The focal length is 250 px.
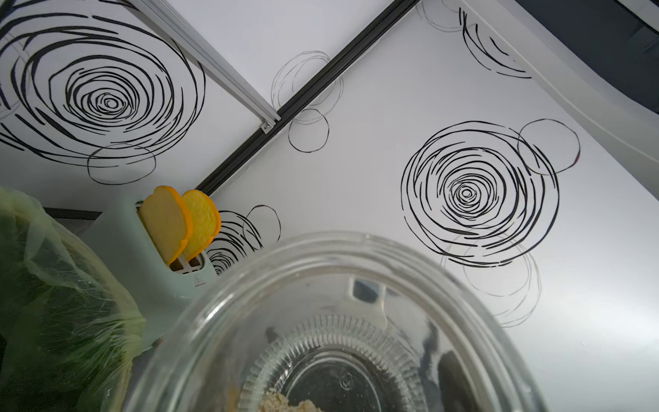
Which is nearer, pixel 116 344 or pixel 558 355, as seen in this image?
pixel 116 344

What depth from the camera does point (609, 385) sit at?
48.2 centimetres

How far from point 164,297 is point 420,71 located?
28.05 inches

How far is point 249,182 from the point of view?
0.74m

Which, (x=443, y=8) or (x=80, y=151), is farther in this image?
(x=443, y=8)

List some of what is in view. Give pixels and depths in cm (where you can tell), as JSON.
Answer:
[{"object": "toaster", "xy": [140, 255], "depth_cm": 41.2}, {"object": "jar", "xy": [345, 335]}]

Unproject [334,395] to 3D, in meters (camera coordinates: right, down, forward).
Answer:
(0.005, 0.165, 0.234)

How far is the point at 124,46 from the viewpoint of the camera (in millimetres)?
399

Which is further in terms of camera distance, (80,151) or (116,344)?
(80,151)

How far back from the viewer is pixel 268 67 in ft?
1.90

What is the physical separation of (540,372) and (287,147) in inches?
29.82

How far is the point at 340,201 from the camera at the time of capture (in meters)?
0.66

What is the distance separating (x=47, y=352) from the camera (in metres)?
0.20

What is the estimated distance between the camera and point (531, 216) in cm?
54.8

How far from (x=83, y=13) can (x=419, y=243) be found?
0.68m

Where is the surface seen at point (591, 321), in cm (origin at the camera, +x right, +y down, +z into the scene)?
(52.8, 21.8, 50.0)

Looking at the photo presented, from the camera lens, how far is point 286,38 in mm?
551

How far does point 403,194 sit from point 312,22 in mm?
415
